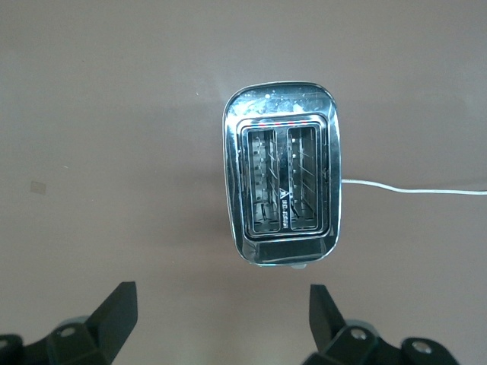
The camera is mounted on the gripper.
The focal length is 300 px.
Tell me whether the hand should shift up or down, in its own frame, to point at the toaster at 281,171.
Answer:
up
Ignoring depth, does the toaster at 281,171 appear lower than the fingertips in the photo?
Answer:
no
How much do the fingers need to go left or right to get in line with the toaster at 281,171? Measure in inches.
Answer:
right by 2.4 inches
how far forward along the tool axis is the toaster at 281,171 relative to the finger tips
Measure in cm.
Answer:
23.8 centimetres
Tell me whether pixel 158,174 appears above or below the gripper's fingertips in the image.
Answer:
above
